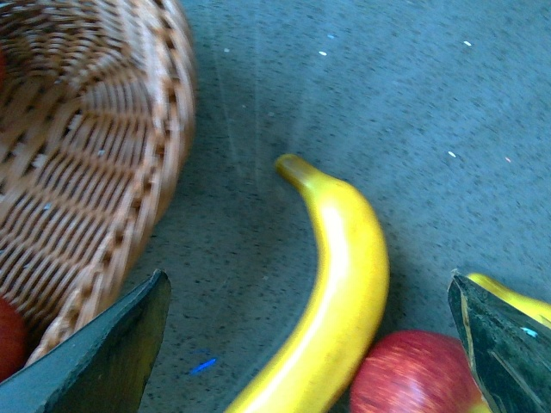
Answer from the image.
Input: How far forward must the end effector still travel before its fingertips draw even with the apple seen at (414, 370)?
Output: ~2.0 centimetres
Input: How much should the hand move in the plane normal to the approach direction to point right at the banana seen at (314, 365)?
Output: right 1.1 centimetres and down 8.6 centimetres
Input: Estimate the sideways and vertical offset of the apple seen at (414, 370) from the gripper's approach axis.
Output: right 5.4 centimetres and down 7.0 centimetres
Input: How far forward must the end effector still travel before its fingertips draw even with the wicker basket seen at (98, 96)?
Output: ~15.3 centimetres
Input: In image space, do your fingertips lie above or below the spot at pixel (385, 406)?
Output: above
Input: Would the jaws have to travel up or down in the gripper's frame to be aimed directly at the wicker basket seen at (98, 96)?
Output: up
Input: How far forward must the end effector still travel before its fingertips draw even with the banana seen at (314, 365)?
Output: ~3.5 centimetres
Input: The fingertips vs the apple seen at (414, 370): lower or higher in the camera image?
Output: higher
